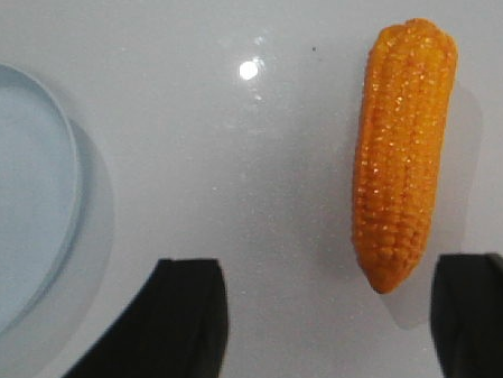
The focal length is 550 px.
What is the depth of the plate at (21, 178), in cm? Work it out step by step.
True span ~ 14.5 cm
Edge pixels: (21, 72), (21, 316)
Span in the image = 316 - 72 = 244 px
Depth = focal length * true span / span in the image = 550 * 14.5 / 244 = 32.7 cm
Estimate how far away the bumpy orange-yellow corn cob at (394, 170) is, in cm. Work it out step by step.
True span ~ 13.7 cm
Edge pixels: (376, 289), (419, 19)
Span in the image = sqrt((419 - 376)**2 + (289 - 19)**2) = 273 px
Depth = focal length * true span / span in the image = 550 * 13.7 / 273 = 27.6 cm
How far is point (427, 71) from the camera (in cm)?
27.1
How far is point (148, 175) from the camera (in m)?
0.32
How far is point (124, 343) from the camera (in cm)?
8.5
